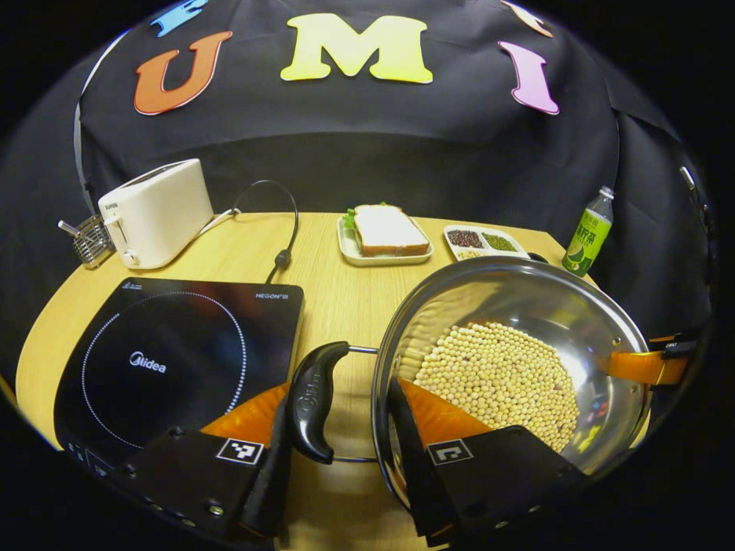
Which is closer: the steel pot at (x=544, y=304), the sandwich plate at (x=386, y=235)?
The steel pot
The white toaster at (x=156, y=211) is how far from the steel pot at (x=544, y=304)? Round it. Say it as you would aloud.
Fifty-three centimetres
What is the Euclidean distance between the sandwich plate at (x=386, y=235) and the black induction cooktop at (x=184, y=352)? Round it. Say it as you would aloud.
Thirty centimetres
